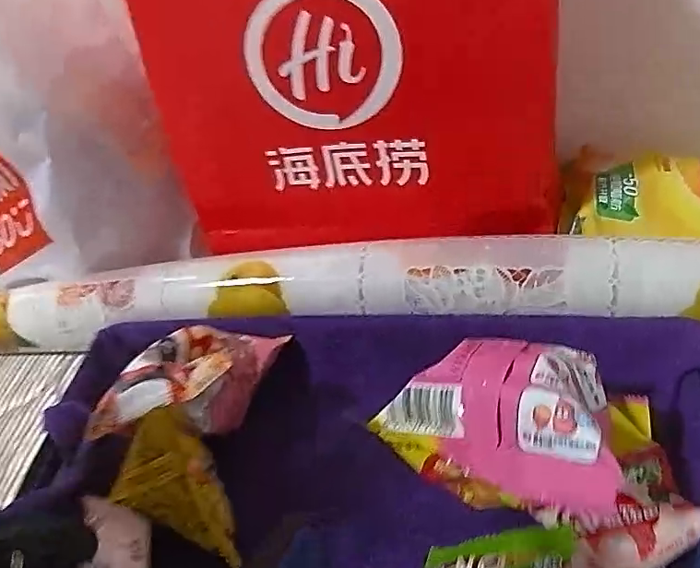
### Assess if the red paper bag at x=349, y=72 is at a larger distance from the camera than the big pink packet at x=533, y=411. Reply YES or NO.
YES

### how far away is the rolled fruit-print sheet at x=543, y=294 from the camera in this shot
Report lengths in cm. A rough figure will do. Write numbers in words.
Twenty-five centimetres

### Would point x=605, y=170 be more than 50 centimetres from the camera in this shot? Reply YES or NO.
NO

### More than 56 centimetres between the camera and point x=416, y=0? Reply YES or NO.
NO

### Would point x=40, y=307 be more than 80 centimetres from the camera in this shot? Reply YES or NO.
NO

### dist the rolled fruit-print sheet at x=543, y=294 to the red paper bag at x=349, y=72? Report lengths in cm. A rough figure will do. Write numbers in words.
Fifteen centimetres

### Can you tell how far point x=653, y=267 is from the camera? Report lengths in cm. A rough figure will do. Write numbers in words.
Twenty-four centimetres

